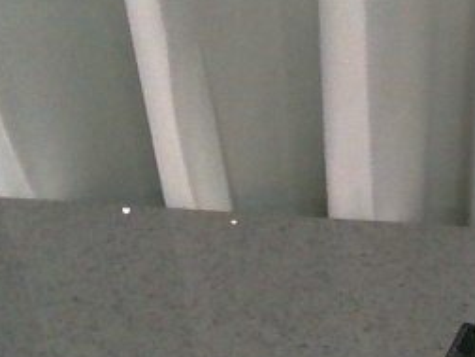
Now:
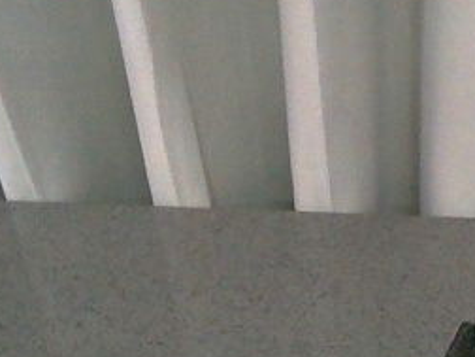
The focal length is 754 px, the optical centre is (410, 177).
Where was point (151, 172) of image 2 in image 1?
[164, 169]
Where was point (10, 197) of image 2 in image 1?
[0, 193]
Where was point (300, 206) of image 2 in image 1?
[336, 213]
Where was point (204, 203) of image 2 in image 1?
[224, 206]
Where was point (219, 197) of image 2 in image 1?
[241, 199]
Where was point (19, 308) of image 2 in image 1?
[7, 337]
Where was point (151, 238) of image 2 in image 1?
[164, 250]
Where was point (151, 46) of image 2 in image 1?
[166, 25]
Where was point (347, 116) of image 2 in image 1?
[396, 112]
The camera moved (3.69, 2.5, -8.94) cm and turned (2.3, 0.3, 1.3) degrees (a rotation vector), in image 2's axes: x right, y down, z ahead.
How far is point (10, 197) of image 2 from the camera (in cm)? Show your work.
Same point in image 1: (0, 193)
Lens distortion: small
Corrected for the turn = (0, 193) rotated by (-2.3, -0.3, -1.3) degrees = (-5, 233)
Disparity in y = 233 − 197 = 36 px
Pixels from centre = 233 − 177 = 56 px
Depth = (focal length × move down − pixels from centre × move ahead) ÷ disparity = (754 × 2.5 − 56 × (-8.94)) ÷ 36 = (1885 − (-500.64)) ÷ 36 = 2385.64 ÷ 36 = 66.3 cm
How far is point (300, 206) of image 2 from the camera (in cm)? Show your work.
Same point in image 1: (336, 213)
Lens distortion: small
Corrected for the turn = (336, 213) rotated by (-2.3, -0.3, -1.3) degrees = (333, 245)
Disparity in y = 245 − 206 = 39 px
Pixels from centre = 245 − 177 = 68 px
Depth = (focal length × move down − pixels from centre × move ahead) ÷ disparity = (754 × 2.5 − 68 × (-8.94)) ÷ 39 = (1885 − (-607.92)) ÷ 39 = 2492.92 ÷ 39 = 63.9 cm
